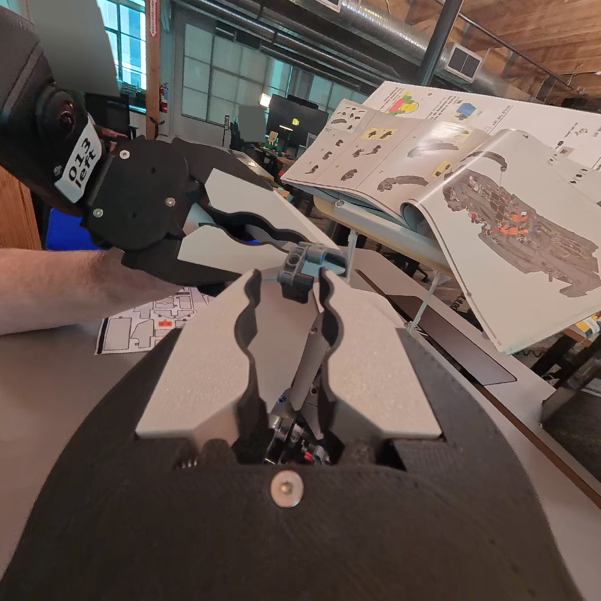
Please tell me the depth of the open instruction booklet at column 495, row 218 as seen from the camera. [inches] 13.0
Please tell me the depth of the grey table at column 32, row 396 as seen from the camera. [inches] 9.2
Please tell me the depth of the sticker sheet at column 146, row 325 as seen from the camera. [inches] 13.4
Please tell me the depth of the beam at column 299, row 262 as seen from the camera. [inches] 5.7
